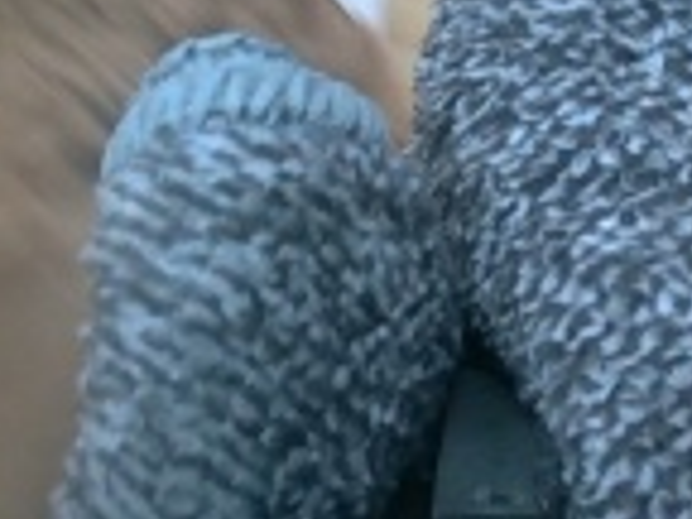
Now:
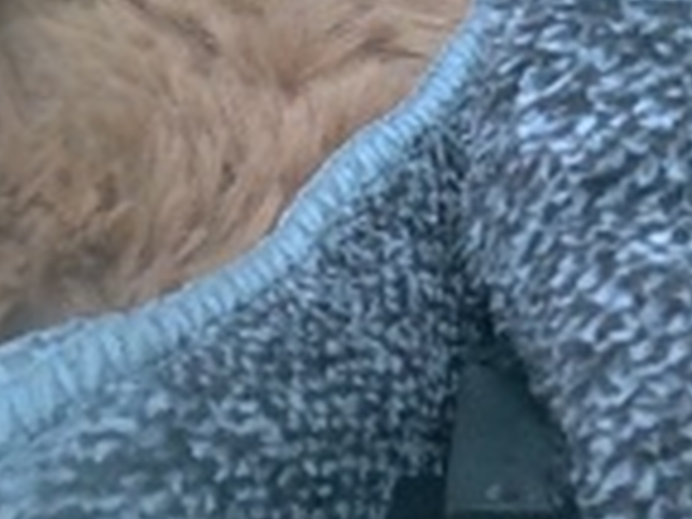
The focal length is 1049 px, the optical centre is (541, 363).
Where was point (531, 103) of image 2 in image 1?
moved
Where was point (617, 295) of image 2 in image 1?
moved
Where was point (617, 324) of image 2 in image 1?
moved
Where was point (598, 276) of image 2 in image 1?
moved
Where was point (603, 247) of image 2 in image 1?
moved
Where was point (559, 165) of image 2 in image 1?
moved
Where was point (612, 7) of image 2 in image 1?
moved
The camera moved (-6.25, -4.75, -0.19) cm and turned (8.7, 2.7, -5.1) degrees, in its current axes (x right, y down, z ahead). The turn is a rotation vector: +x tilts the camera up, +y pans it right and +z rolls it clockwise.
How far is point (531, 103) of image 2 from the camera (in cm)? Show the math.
In image 1: it moved, so can't triangulate
Depth by eye: about 8.6 cm
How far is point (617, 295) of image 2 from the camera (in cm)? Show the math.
In image 1: it moved, so can't triangulate
Depth by eye: about 8.1 cm
